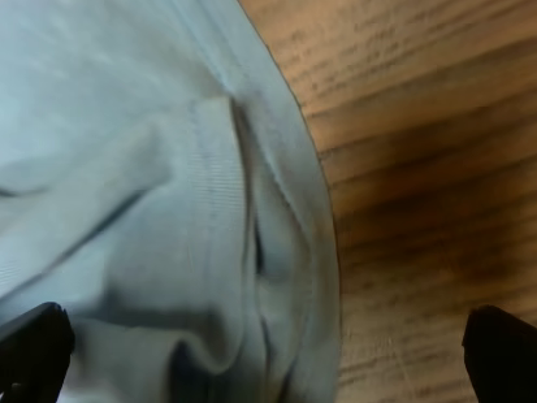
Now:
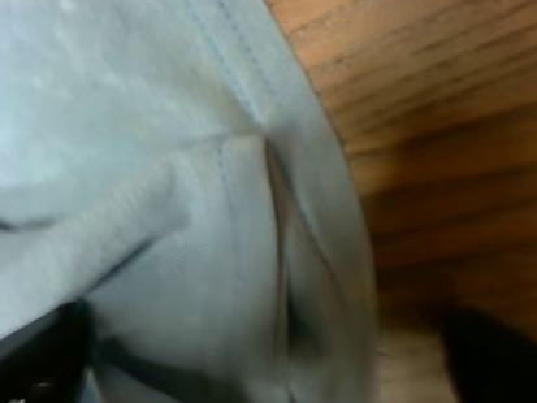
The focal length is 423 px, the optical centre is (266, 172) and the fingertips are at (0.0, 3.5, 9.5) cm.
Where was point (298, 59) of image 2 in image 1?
[260, 36]
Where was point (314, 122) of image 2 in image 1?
[275, 89]
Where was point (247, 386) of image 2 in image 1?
[223, 311]
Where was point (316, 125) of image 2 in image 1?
[277, 91]
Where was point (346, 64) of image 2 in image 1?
[300, 39]
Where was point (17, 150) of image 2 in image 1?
[19, 127]
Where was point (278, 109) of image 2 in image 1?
[245, 79]
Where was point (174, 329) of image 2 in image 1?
[162, 267]
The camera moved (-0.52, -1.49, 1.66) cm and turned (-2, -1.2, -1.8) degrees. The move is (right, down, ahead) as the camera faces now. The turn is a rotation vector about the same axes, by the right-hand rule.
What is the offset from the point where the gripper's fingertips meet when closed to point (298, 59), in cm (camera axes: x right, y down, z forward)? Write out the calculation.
Same point in image 1: (260, 36)
Lens distortion: small
Corrected for the turn = (260, 36) rotated by (2, 1.2, 1.8) degrees = (273, 20)
Disparity in y = 20 - 59 = -39 px
Pixels from centre = 20 - 172 = -152 px
Depth = (focal length * move down - pixels from centre * move ahead) / disparity = (423 * (-1.49) - (-152) * 1.66) / (-39) = (-630.27 - (-252.32)) / (-39) = -377.95 / (-39) = 9.7 cm
Right of the camera = (x - centre x) * depth / focal length = (298 - 266) * 9.7 / 423 = 0.7 cm
Down from the camera = (y - centre y) * depth / focal length = (59 - 172) * 9.7 / 423 = -2.6 cm
Offset = (right, down, depth) - fingertips = (0.7, -2.6, 9.7) - (0.0, 3.5, 9.5) = (0.7, -6.1, 0.2) cm
Between the fingers? no
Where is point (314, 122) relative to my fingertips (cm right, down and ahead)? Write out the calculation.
Same point in image 1: (275, 89)
Lens distortion: small
Corrected for the turn = (275, 89) rotated by (2, 1.2, 1.8) degrees = (287, 74)
Disparity in y = 74 - 122 = -48 px
Pixels from centre = 74 - 172 = -98 px
Depth = (focal length * move down - pixels from centre * move ahead) / disparity = (423 * (-1.49) - (-98) * 1.66) / (-48) = (-630.27 - (-162.68)) / (-48) = -467.59 / (-48) = 9.7 cm
Right of the camera = (x - centre x) * depth / focal length = (314 - 266) * 9.7 / 423 = 1.1 cm
Down from the camera = (y - centre y) * depth / focal length = (122 - 172) * 9.7 / 423 = -1.1 cm
Offset = (right, down, depth) - fingertips = (1.1, -1.1, 9.7) - (0.0, 3.5, 9.5) = (1.1, -4.6, 0.2) cm
Between the fingers? no
